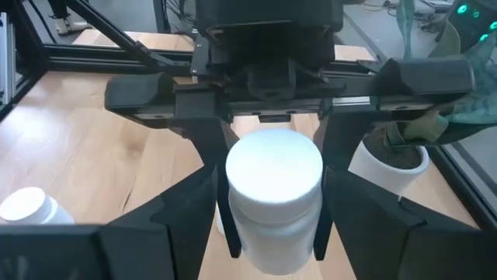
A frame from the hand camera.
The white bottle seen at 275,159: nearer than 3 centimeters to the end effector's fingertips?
Yes

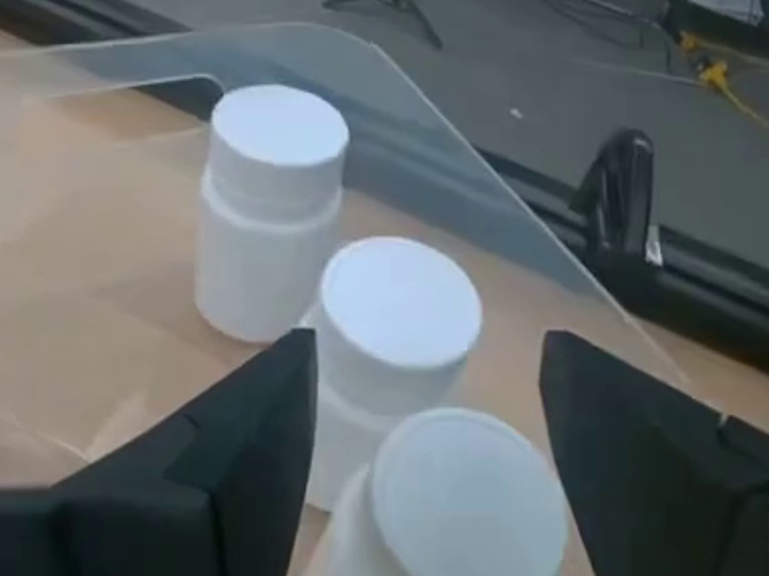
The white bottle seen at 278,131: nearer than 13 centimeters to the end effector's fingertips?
Yes

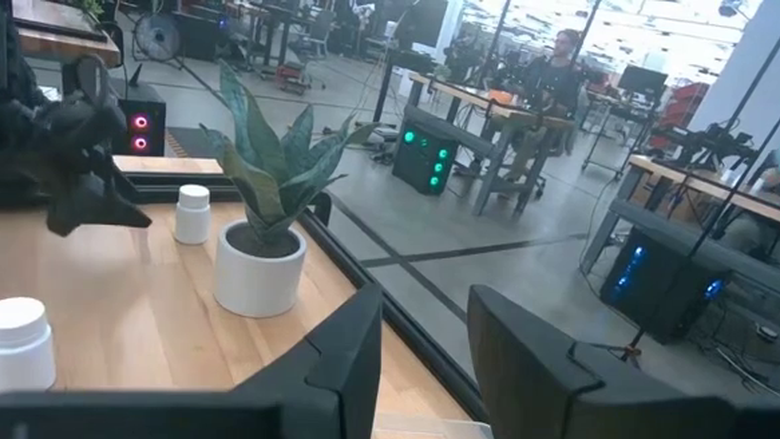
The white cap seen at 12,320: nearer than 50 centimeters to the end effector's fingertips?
Yes

